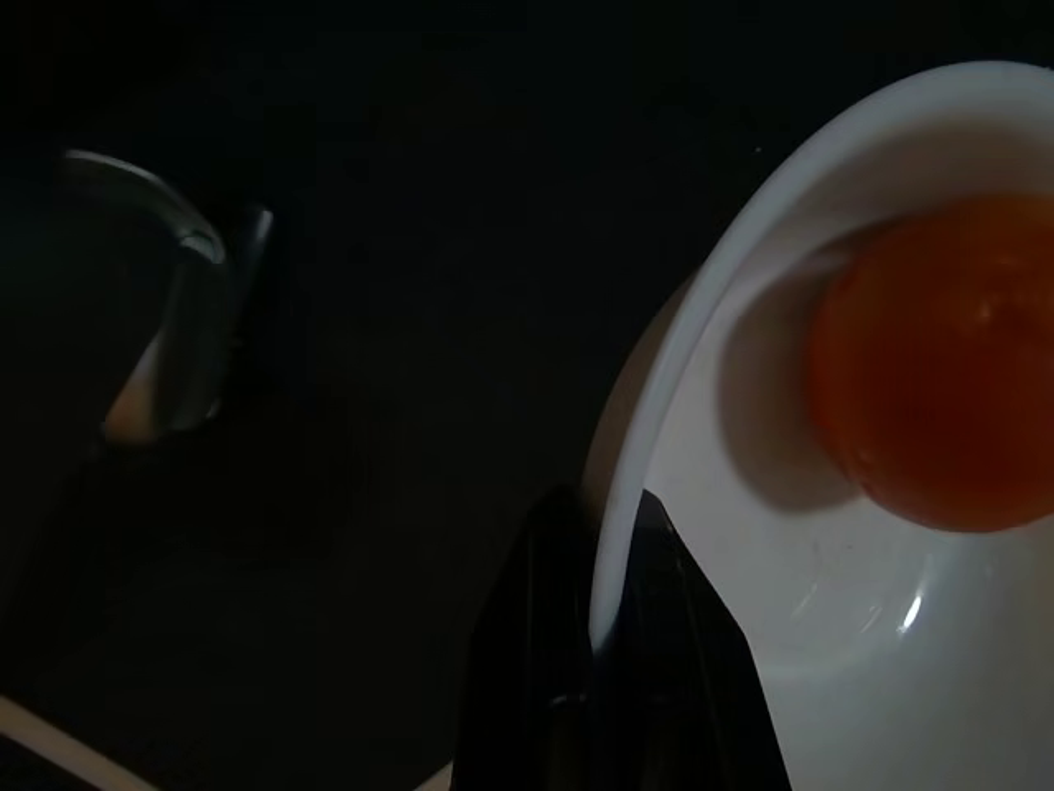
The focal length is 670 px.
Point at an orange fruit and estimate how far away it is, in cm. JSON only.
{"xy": [932, 361], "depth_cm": 10.7}
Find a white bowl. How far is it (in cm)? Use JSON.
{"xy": [792, 546], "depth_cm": 14.2}
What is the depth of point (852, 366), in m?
0.12
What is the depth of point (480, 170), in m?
0.32
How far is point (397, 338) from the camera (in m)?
0.33
